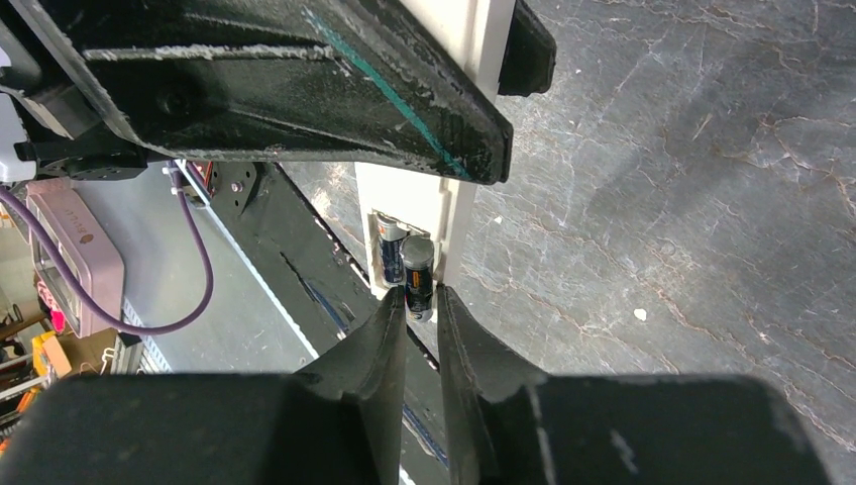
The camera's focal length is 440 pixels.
1. how far from the battery seen at (x=417, y=248) are the gripper tips right now
3 centimetres
